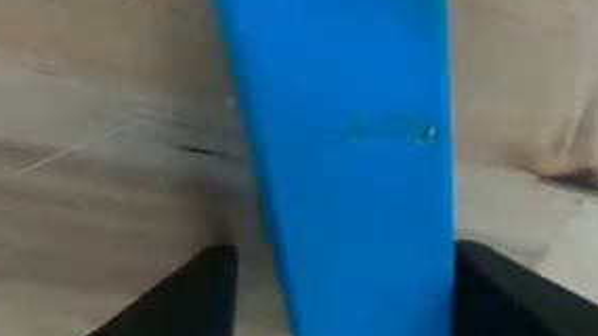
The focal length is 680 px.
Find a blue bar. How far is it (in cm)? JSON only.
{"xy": [336, 131], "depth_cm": 7.8}
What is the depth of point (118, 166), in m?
0.085
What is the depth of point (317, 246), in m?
0.087
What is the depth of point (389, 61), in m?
0.074
